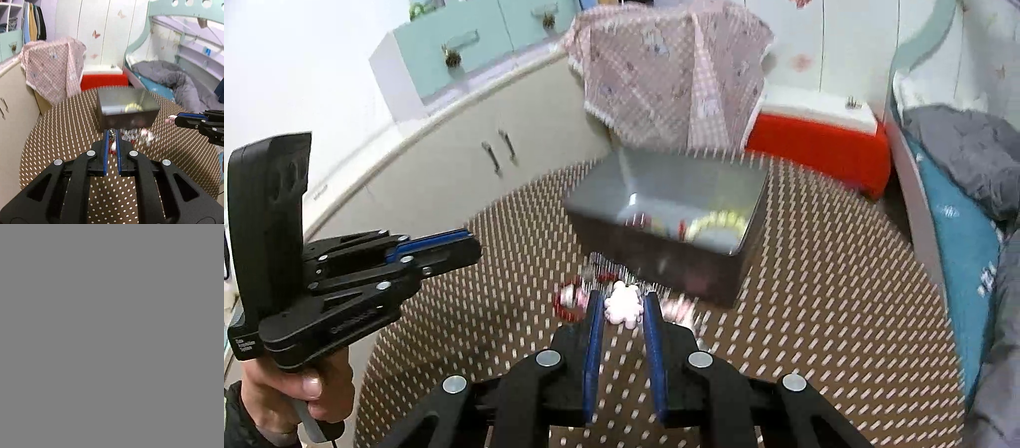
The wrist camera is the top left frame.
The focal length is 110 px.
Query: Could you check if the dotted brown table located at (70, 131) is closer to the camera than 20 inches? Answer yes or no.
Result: yes
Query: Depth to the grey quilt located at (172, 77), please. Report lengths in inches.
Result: 40.6 inches
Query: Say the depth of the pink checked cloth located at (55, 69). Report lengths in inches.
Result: 30.5 inches
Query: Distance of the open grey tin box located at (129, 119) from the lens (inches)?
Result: 9.0 inches
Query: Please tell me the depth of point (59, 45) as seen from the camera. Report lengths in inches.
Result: 26.1 inches
